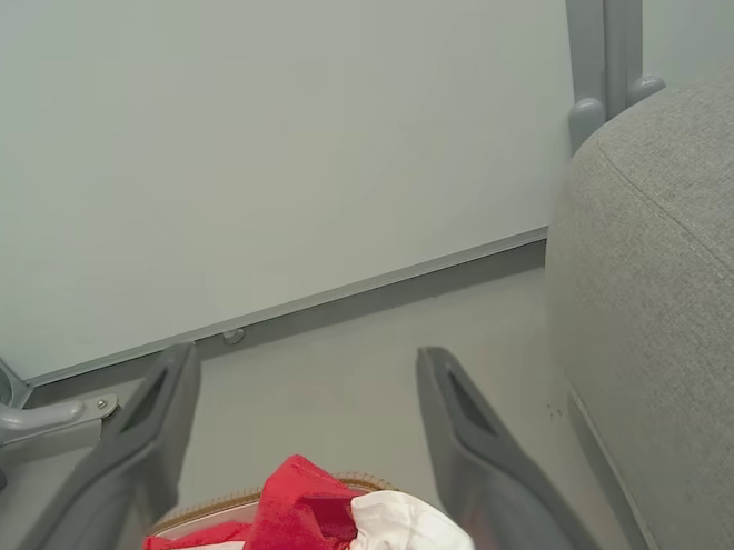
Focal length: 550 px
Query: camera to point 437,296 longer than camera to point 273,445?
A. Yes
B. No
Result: A.
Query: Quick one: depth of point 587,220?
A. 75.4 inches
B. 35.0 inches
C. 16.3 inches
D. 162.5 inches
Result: C.
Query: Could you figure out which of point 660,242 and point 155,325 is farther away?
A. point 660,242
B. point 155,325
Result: B.
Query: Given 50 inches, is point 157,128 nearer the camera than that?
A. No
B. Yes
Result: B.
